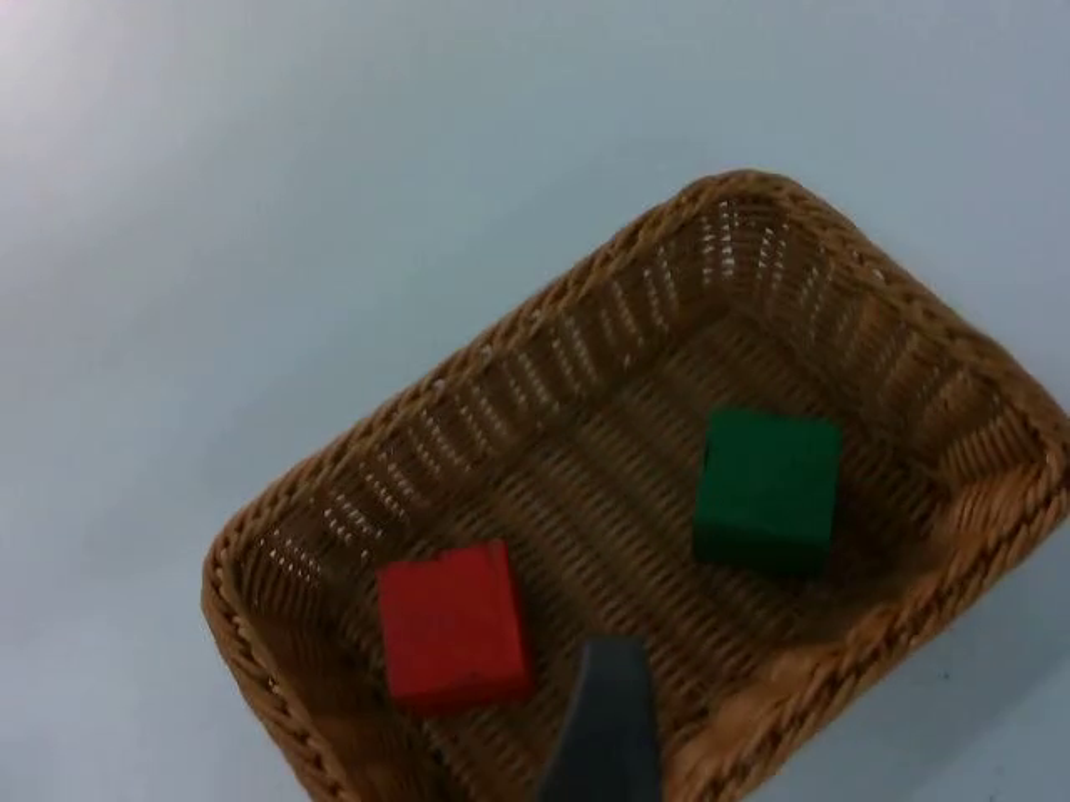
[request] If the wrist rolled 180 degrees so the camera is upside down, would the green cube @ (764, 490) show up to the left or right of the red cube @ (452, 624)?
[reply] left
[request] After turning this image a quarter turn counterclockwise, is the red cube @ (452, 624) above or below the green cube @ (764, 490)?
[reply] below
